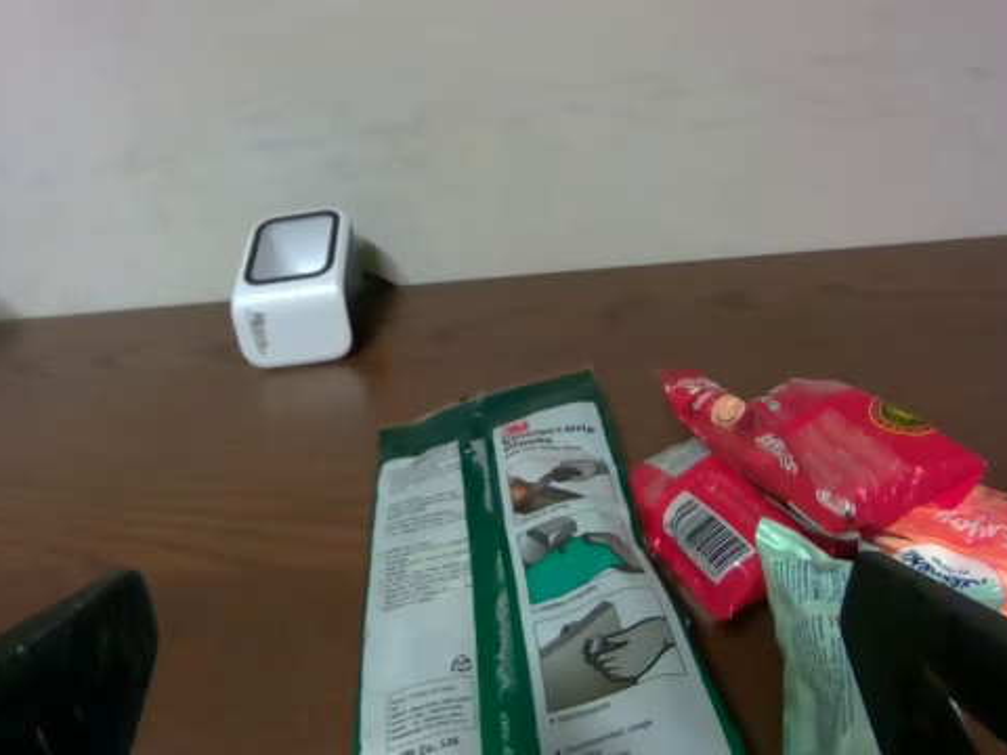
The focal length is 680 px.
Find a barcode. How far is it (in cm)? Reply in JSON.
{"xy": [710, 542], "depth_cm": 27.9}
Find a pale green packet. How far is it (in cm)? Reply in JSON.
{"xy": [821, 575], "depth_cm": 23.9}
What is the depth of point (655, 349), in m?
0.471
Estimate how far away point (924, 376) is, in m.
0.399
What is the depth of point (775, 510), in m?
0.281
